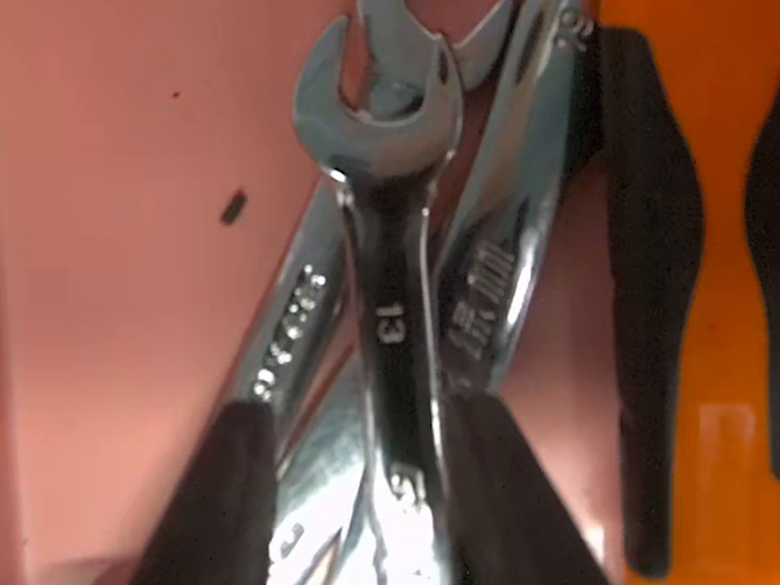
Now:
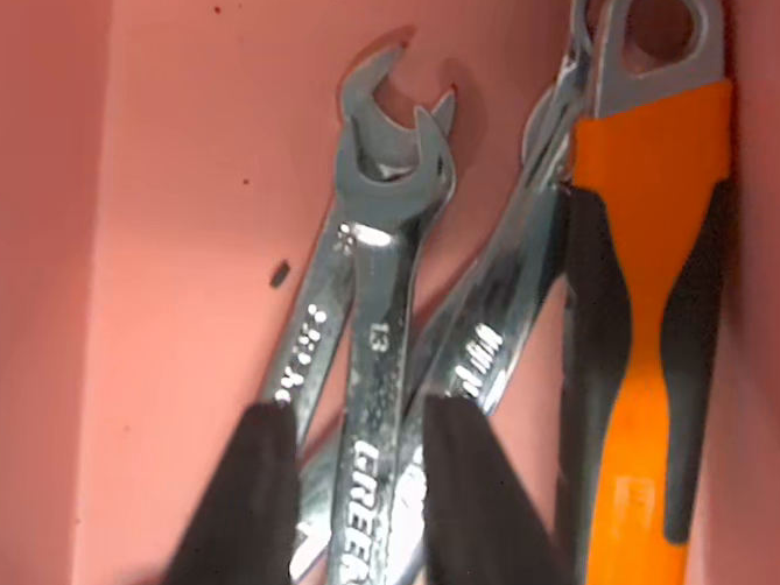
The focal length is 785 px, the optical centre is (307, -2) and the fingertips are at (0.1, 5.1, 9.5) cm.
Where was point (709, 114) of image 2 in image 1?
out of view
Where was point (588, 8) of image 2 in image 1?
out of view
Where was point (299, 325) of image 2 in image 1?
[285, 296]
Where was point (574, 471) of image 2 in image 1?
[642, 402]
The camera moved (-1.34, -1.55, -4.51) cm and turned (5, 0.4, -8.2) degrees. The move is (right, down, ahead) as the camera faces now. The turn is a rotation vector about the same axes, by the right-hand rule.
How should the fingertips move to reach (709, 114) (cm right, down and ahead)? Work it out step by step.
Same point in image 1: out of view, so can't triangulate
Depth by eye ≈ 15.8 cm
Right of the camera = (x − centre x) × depth / focal length = (709 − 307) × 15.8 / 785 = 8.1 cm
Down from the camera = (y − centre y) × depth / focal length = (114 − (-2)) × 15.8 / 785 = 2.3 cm
Offset = (right, down, depth) − fingertips = (8.1, 2.3, 15.8) − (0.1, 5.1, 9.5) = (8.0, -2.8, 6.3) cm
Between the fingers? no
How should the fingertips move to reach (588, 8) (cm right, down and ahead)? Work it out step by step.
Same point in image 1: out of view, so can't triangulate
Depth by eye ≈ 17.5 cm
Right of the camera = (x − centre x) × depth / focal length = (588 − 307) × 17.5 / 785 = 6.3 cm
Down from the camera = (y − centre y) × depth / focal length = (8 − (-2)) × 17.5 / 785 = 0.2 cm
Offset = (right, down, depth) − fingertips = (6.3, 0.2, 17.5) − (0.1, 5.1, 9.5) = (6.2, -4.9, 8.0) cm
Between the fingers? no
